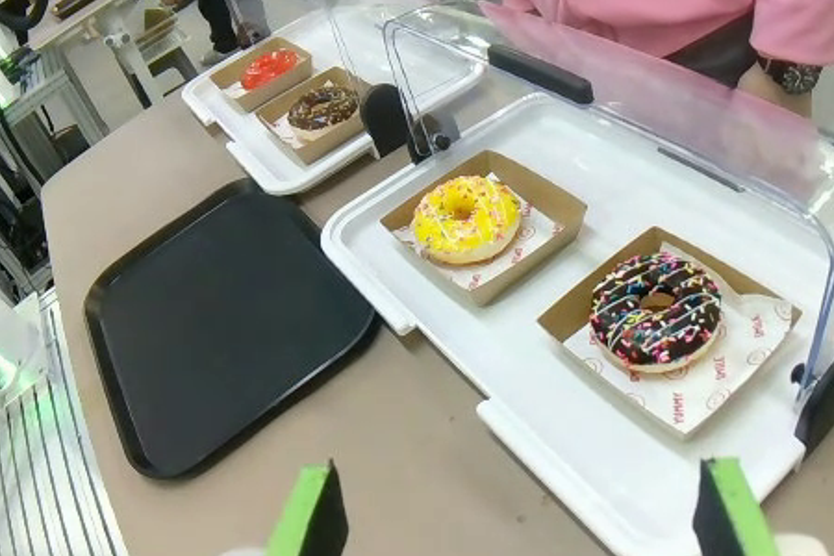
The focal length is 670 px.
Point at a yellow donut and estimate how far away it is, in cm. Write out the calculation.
Location: (466, 219)
Edge pixels: (414, 220), (519, 220)
Size in the image = 519 − 414 = 105 px
True size ≈ 9.2 cm
Depth = focal length × true size / size in the image = 670 × 9.2 / 105 = 58.7 cm
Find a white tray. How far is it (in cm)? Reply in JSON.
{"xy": [627, 477], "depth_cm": 39.3}
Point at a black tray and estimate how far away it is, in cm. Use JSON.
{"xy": [215, 321], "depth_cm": 60.1}
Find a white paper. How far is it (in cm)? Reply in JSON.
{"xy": [684, 395], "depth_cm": 43.2}
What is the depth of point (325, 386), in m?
0.51
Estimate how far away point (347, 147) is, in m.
0.71
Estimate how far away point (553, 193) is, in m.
0.57
